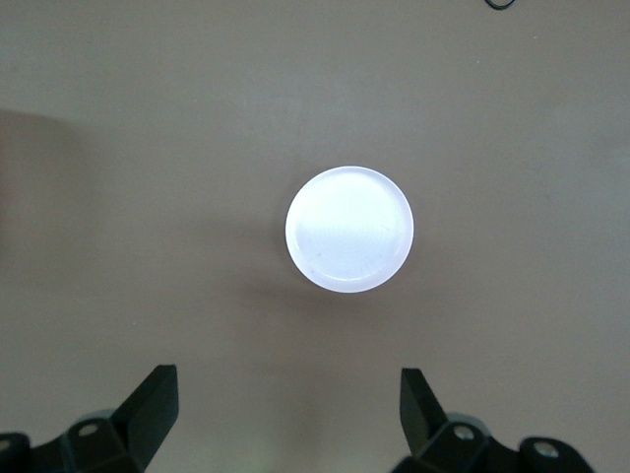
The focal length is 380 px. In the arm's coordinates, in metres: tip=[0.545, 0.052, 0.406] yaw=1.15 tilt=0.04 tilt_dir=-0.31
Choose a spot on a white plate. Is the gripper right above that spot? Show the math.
White plate: pixel (348, 219)
Spot straight below the gripper: (306, 235)
Error right in the image ≈ 0.063 m
Error up in the image ≈ 0.024 m
Image right, in the arm's axes = (cos(yaw), sin(yaw)) = (cos(1.15), sin(1.15)) = (0.408, 0.913)
Image up, in the arm's axes = (-sin(yaw), cos(yaw)) = (-0.913, 0.408)
Move = error right × image right + error up × image up = 0.063 × (0.408, 0.913) + 0.024 × (-0.913, 0.408) = (0.004, 0.067) m
Target = tip + move = (0.545, 0.052) + (0.004, 0.067) = (0.549, 0.119) m
Length of the move = √(0.004² + 0.067²) = 0.067 m
Lined up (within 0.02 m)? 0.067 ≥ 0.02, so no
